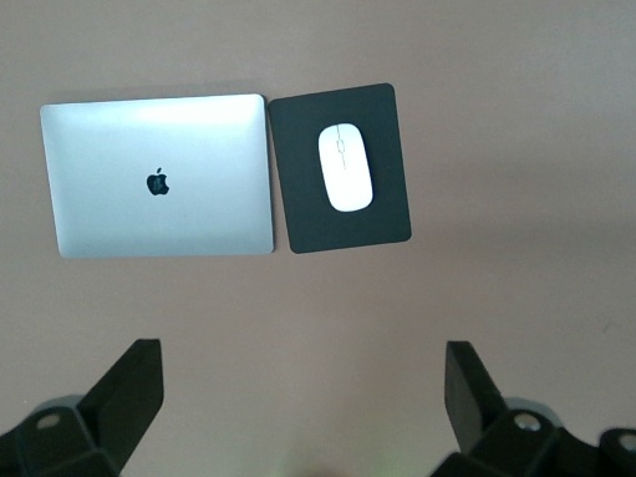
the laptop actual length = 30 centimeters
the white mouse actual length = 11 centimeters
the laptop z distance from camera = 64 centimeters
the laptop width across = 21 centimeters
